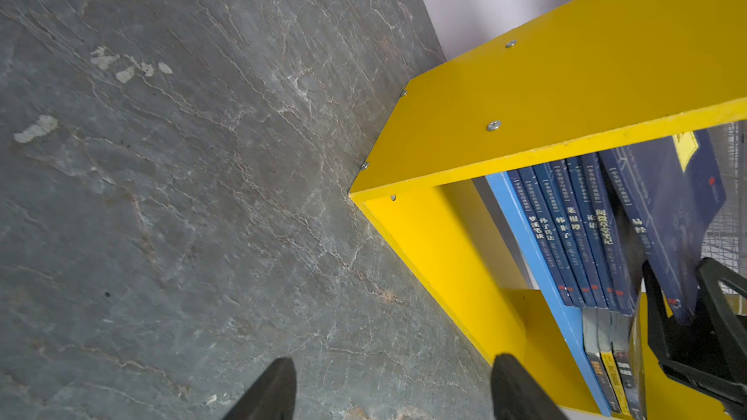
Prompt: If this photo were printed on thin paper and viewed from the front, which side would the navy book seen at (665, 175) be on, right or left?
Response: Right

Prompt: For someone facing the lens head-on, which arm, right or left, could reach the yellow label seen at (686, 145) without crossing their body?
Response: Left

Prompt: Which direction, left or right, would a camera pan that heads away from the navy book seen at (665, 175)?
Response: Left

